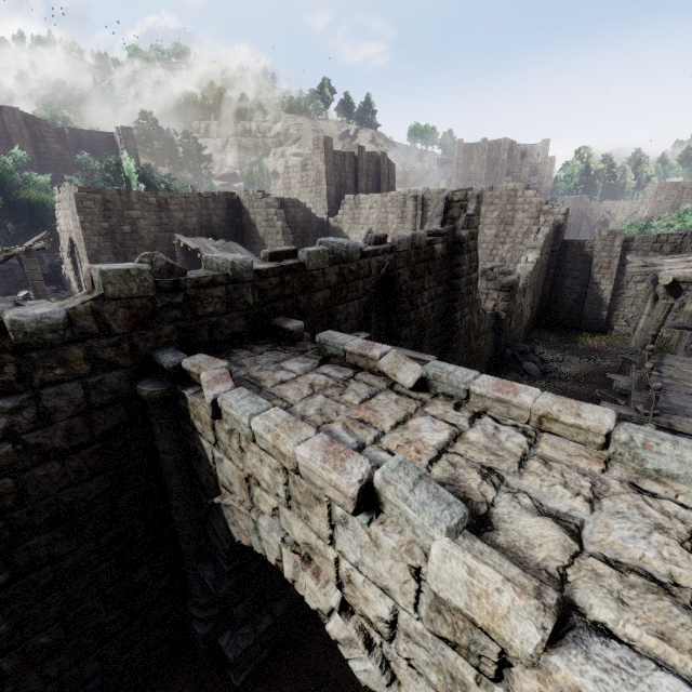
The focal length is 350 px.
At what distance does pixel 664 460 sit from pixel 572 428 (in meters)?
0.57

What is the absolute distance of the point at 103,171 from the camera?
30.3m

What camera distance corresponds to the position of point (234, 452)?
334cm

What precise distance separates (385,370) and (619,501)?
2266 millimetres

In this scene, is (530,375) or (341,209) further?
(341,209)

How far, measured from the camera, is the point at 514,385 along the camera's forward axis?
3271 millimetres

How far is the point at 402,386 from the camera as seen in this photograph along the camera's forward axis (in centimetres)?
387

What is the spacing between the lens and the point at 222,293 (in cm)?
486

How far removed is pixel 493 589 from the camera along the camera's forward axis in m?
1.62

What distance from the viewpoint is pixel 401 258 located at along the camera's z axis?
27.3 feet

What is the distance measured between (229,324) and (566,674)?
4766 millimetres

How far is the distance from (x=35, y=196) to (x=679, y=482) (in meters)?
38.0

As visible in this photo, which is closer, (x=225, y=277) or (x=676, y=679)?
(x=676, y=679)

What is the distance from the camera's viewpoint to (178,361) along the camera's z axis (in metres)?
4.03

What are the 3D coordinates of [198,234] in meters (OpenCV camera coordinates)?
(-10.34, -7.84, 24.25)

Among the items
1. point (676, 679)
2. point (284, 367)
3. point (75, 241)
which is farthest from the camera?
point (75, 241)

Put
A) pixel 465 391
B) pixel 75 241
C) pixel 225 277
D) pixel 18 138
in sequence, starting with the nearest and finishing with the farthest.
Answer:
1. pixel 465 391
2. pixel 225 277
3. pixel 75 241
4. pixel 18 138

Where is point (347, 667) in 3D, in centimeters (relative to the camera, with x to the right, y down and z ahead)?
(3, 507, 545)

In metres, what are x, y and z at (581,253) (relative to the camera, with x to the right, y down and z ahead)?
(15.10, -5.94, 22.22)

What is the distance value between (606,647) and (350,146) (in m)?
39.5

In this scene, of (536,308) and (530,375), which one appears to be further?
(536,308)

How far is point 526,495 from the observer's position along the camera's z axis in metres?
2.35

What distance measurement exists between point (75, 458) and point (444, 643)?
4144mm
